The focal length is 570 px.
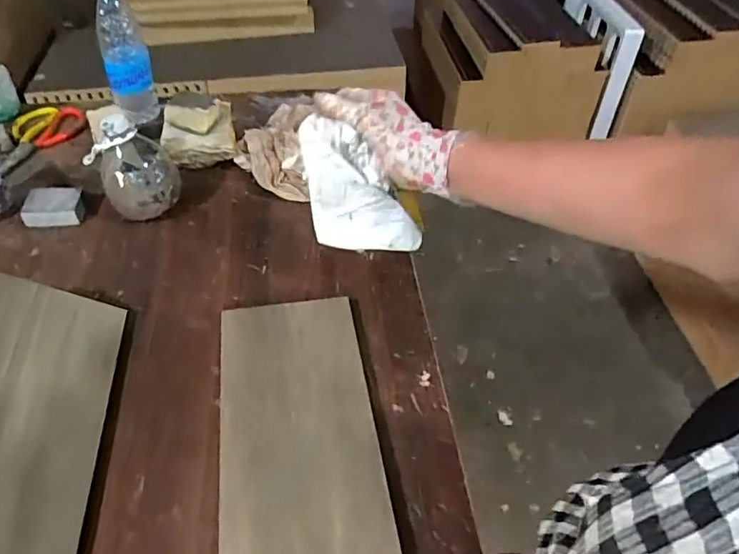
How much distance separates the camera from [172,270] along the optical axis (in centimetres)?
62.6

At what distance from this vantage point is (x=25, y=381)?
472 mm

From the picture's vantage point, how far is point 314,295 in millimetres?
627

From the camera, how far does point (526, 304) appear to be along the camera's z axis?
150.4 cm

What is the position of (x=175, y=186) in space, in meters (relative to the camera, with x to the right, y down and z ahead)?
(-0.250, -0.116, 0.718)

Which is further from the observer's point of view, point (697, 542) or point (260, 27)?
point (260, 27)

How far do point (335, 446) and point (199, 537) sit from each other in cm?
12.7

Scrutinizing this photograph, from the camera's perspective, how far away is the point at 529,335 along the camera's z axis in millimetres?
1526

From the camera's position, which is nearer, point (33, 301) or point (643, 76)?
point (33, 301)

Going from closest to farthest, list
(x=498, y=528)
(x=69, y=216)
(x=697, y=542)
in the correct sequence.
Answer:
1. (x=697, y=542)
2. (x=69, y=216)
3. (x=498, y=528)

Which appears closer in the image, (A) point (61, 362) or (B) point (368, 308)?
(A) point (61, 362)

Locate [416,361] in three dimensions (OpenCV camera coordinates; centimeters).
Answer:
(4.6, 8.5, 58.0)

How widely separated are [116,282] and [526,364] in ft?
3.83

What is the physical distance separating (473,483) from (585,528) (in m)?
1.08

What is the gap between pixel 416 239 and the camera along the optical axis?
585mm

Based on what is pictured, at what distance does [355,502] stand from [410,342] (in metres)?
0.19

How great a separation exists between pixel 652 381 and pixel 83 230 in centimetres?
142.8

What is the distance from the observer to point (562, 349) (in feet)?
5.05

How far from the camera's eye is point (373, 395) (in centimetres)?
53.6

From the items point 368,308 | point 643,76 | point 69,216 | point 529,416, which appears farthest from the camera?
point 643,76

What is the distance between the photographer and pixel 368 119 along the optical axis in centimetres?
50.7

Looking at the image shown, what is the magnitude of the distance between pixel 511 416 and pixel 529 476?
152mm

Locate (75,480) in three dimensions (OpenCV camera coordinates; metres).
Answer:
(-0.239, 0.165, 0.451)
